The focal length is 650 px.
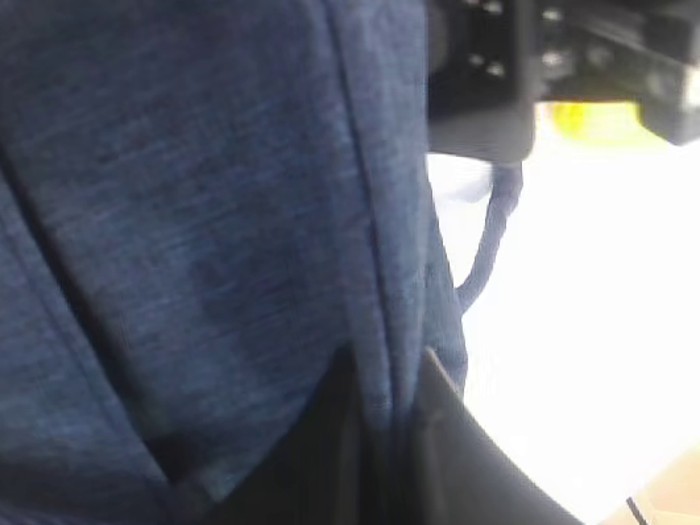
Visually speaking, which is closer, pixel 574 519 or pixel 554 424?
pixel 574 519

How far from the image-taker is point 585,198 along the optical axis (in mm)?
348

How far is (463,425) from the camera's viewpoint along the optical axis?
9.0 cm

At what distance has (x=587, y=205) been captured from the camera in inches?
13.72

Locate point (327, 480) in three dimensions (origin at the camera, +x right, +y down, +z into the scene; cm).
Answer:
(-0.3, 2.5, 7.8)

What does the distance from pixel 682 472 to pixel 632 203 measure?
1236 millimetres

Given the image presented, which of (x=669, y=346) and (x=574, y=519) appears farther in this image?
(x=669, y=346)

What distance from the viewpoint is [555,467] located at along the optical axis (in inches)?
14.30

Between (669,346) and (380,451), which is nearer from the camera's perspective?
(380,451)

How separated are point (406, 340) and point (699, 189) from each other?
34.4 centimetres

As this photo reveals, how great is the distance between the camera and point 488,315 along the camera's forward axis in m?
0.336

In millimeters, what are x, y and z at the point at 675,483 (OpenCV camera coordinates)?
(676, 457, 1366)

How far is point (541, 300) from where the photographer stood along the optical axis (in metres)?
0.346

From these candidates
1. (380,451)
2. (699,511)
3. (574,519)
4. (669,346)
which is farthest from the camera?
(699,511)

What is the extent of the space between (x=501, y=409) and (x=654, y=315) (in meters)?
0.111

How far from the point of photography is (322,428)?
9.0 centimetres

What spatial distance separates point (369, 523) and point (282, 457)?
20 millimetres

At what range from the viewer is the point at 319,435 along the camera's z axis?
0.088 meters

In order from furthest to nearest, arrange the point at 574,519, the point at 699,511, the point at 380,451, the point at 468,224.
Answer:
the point at 699,511 > the point at 468,224 > the point at 380,451 > the point at 574,519

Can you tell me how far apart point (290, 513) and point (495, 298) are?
27.8 cm

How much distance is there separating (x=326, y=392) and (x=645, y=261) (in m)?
0.319

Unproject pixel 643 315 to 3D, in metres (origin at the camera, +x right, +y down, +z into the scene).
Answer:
(0.169, 0.031, 0.372)

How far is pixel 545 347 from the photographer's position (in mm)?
351
